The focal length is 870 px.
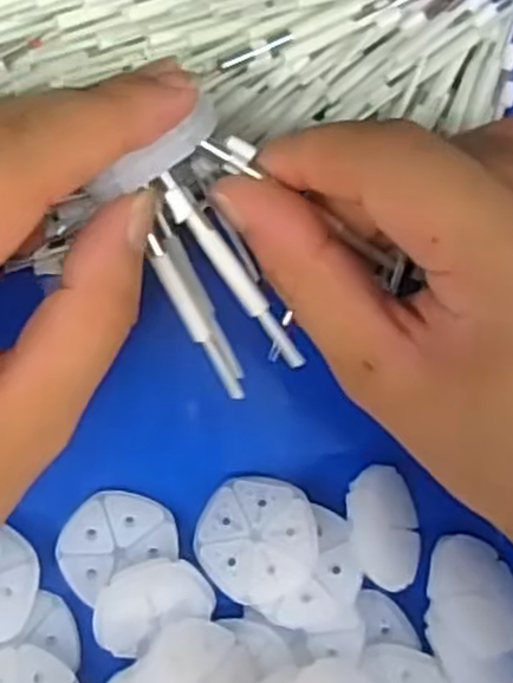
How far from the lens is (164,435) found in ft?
0.977

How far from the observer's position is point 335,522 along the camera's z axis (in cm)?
28.3

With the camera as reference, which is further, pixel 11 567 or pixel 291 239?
pixel 11 567

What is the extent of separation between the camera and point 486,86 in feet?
0.901

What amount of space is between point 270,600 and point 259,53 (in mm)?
168

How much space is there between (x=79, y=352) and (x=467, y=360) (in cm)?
8.7

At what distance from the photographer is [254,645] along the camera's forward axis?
27.9cm

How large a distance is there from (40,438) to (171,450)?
0.340 feet

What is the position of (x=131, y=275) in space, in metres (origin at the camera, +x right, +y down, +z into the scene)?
(-0.029, -0.015, 0.201)

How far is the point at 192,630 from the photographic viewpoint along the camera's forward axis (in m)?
0.270

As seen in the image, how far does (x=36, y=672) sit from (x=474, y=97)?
0.743 feet

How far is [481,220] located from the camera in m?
0.184

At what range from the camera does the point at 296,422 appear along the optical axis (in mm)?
295

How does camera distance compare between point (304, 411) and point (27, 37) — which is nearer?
point (27, 37)

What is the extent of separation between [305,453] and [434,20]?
5.66 inches

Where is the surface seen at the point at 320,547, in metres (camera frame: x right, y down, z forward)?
(0.020, 0.066, 0.281)

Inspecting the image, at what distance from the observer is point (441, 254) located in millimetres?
188

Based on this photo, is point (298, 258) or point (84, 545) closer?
point (298, 258)

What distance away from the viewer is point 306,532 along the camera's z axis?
277 millimetres

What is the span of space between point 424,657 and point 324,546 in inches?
1.93

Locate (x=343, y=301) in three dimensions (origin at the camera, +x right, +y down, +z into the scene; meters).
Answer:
(0.021, -0.010, 0.214)

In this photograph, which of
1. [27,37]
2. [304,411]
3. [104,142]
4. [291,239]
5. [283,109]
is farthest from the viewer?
[304,411]

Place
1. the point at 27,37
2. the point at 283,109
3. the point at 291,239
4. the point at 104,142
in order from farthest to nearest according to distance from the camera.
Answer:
the point at 283,109
the point at 27,37
the point at 291,239
the point at 104,142
